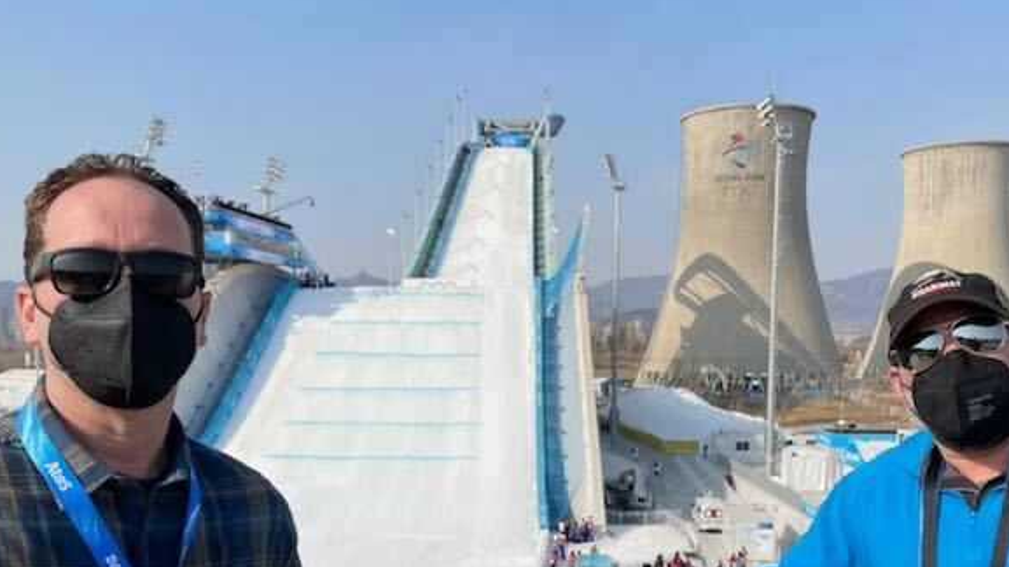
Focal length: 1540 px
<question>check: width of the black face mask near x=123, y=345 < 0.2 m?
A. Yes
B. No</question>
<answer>A</answer>
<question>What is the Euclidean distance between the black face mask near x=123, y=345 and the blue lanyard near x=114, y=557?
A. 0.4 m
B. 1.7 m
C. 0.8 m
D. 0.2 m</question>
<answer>D</answer>
